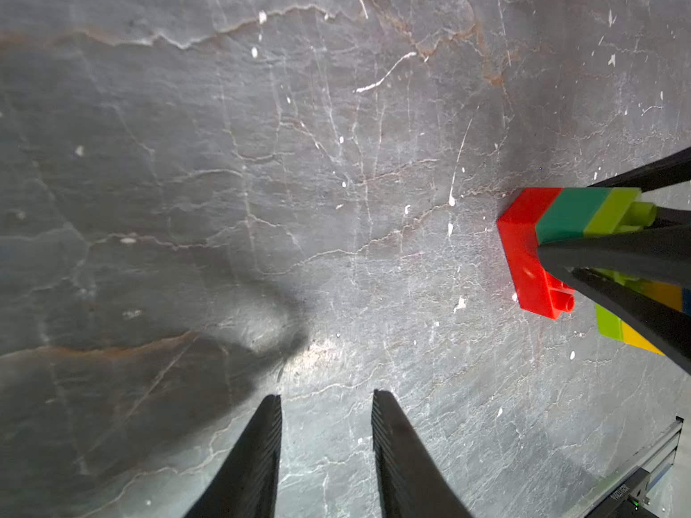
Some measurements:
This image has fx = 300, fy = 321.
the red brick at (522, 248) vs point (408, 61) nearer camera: point (408, 61)
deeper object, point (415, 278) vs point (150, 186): point (415, 278)
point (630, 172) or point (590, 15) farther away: point (590, 15)
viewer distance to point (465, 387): 17.6 cm
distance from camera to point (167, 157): 7.7 cm
